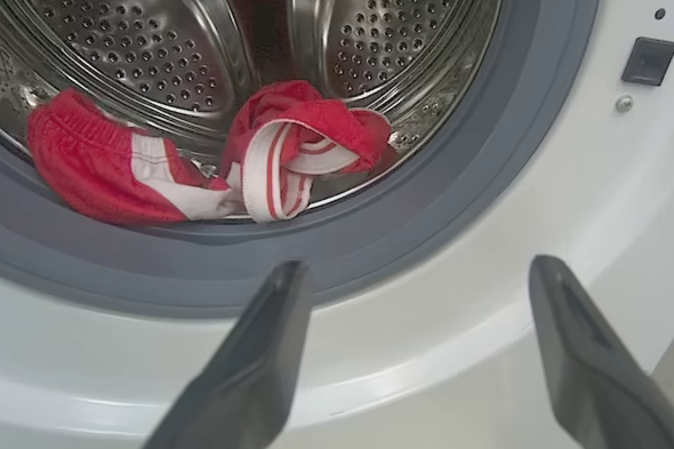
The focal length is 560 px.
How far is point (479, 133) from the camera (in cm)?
27.9
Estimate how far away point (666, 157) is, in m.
0.287
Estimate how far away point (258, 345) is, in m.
0.080
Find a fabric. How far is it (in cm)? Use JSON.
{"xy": [117, 169], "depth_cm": 30.6}
